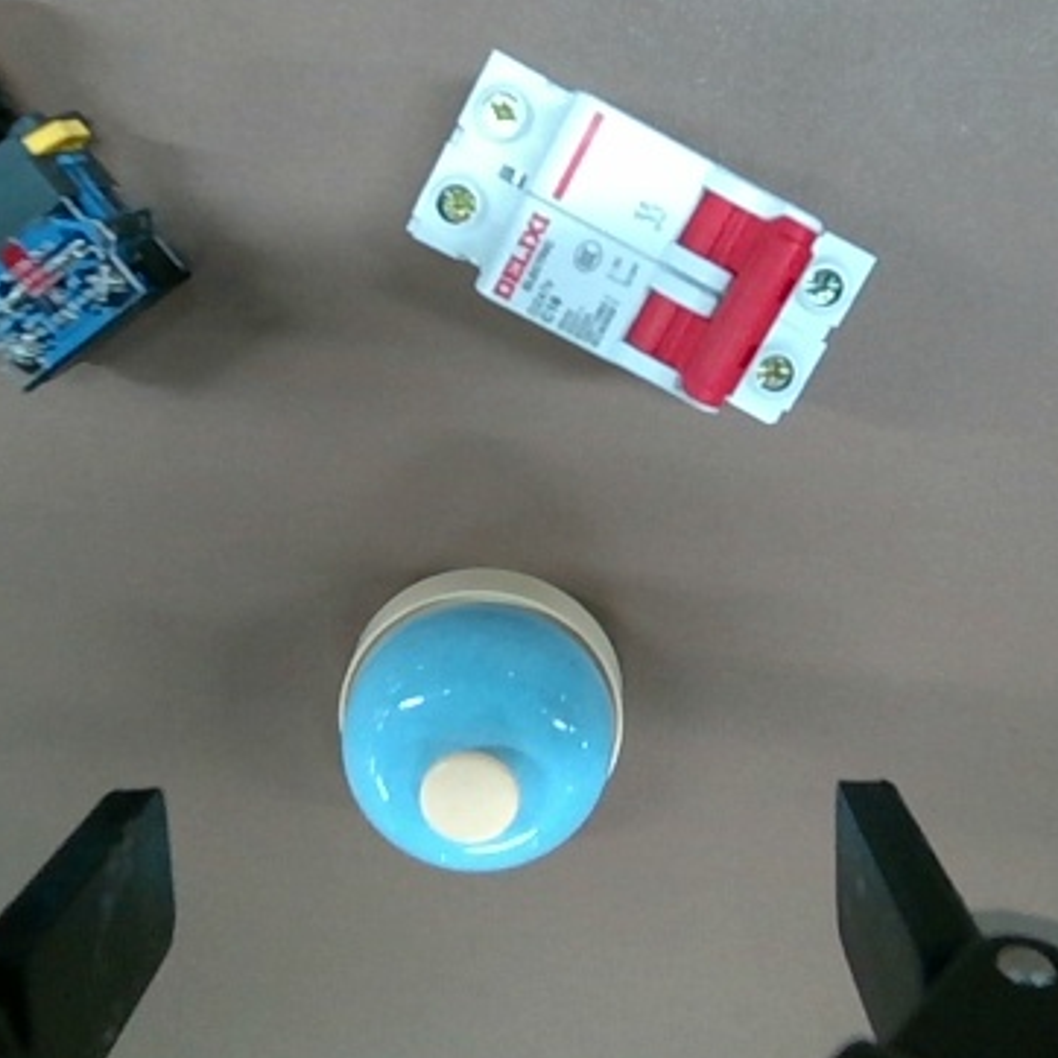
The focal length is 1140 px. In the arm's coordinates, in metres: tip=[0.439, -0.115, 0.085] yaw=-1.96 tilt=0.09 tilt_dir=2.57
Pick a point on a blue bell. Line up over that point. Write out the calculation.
Blue bell: at (483, 723)
Spot straight below the gripper: (529, 590)
Gap right in the image ≈ -0.009 m
Gap up in the image ≈ -0.020 m
Image right, in the arm's axes = (cos(yaw), sin(yaw)) = (cos(-1.96), sin(-1.96)) = (-0.379, -0.925)
Image up, in the arm's axes = (-sin(yaw), cos(yaw)) = (0.925, -0.379)
Move = gap right × image right + gap up × image up = -0.009 × (-0.379, -0.925) + (-0.020) × (0.925, -0.379) = (-0.015, 0.016) m
New position = tip + move = (0.439, -0.115) + (-0.015, 0.016) = (0.424, -0.099) m
Distance to move = √((-0.015)² + 0.016²) = 0.022 m
Lined up to begin with (within 0.02 m)? 0.022 ≥ 0.02, so no
